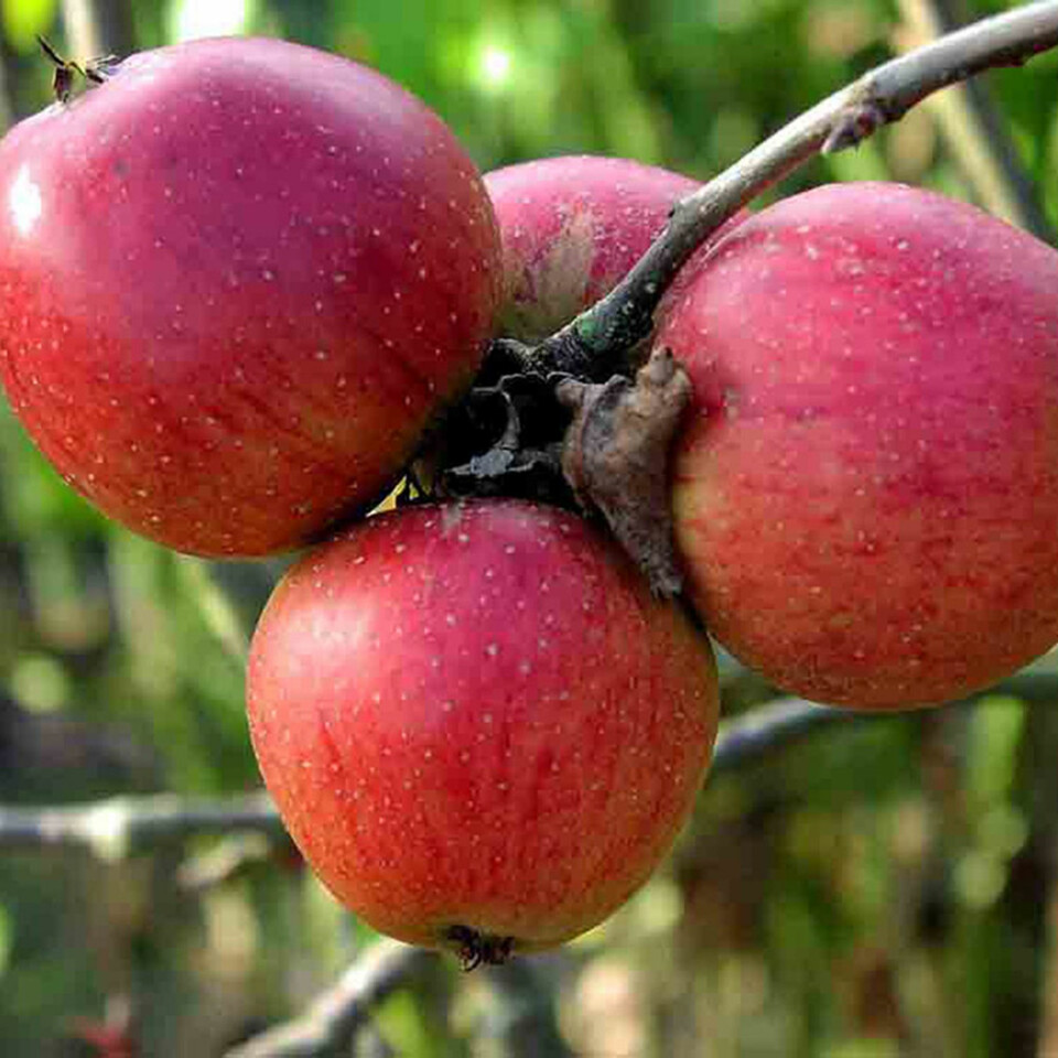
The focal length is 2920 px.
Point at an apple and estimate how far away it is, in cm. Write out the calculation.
Location: (478, 722)
Opposite edges: (273, 596), (670, 844)
Size in the image = sqrt((670 - 273)^2 + (844 - 596)^2) = 468 px
True size ≈ 6.3 cm
Distance from the camera = focal length * true size / size in the image = 2920 * 6.3 / 468 = 39.3 cm
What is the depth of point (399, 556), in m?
0.40
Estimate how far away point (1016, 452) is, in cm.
38.0
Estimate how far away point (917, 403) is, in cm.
37.9
